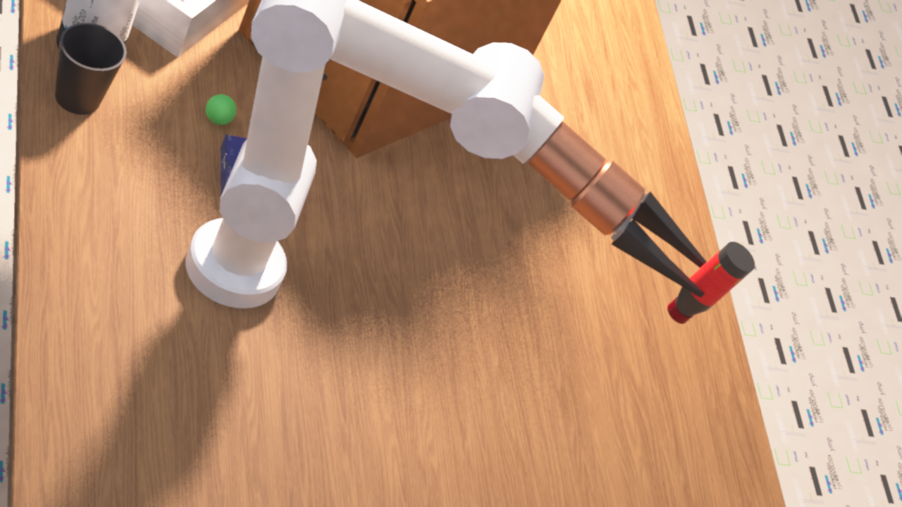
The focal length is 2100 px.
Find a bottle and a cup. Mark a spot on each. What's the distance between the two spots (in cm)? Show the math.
Bottle: at (713, 282), depth ≈ 242.0 cm
Cup: at (87, 66), depth ≈ 269.6 cm
Offset across the image ≈ 81.6 cm
Depth offset = 269.6 − 242.0 = 27.6 cm
Total distance = √(offset across the image² + depth offset²) = √(81.6² + 27.6²) = 86.1 cm
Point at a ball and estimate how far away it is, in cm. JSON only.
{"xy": [220, 109], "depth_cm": 272.3}
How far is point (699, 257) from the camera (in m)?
2.465
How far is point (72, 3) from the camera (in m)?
2.681
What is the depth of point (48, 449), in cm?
233.3
